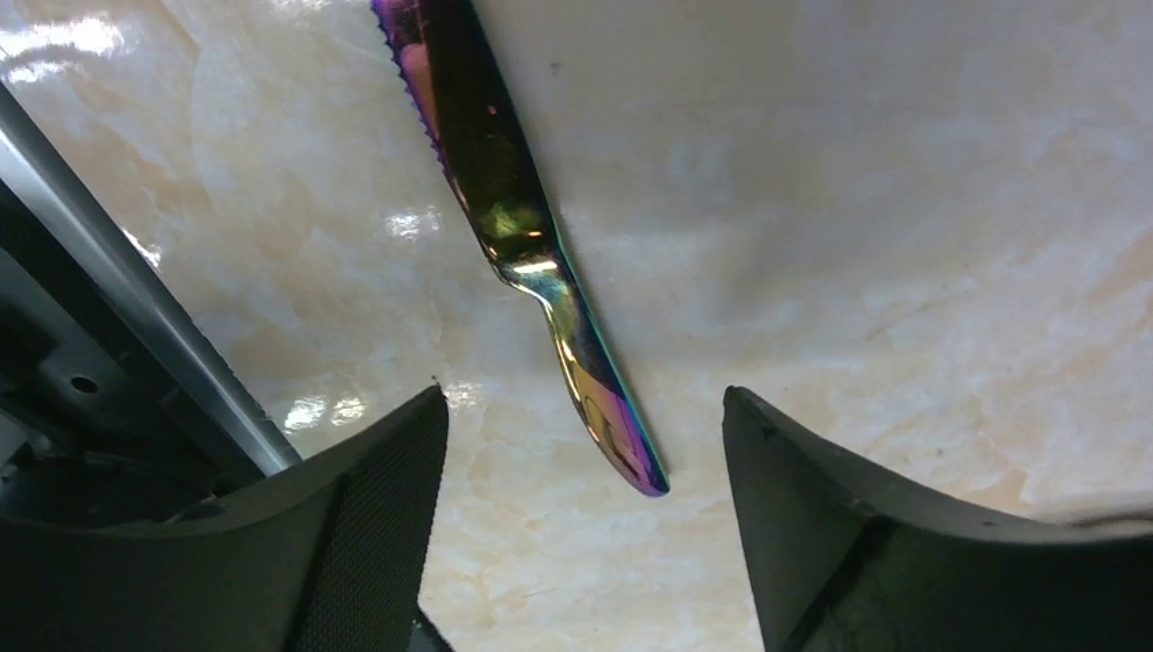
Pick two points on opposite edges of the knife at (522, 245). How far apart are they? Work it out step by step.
Physical span ≈ 1.9 cm
Edges: (489, 259), (558, 231)
Span in the image = √((558 − 489)² + (259 − 231)²) = 74 px
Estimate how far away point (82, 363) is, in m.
0.159
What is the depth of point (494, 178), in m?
0.129
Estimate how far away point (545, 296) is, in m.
0.152
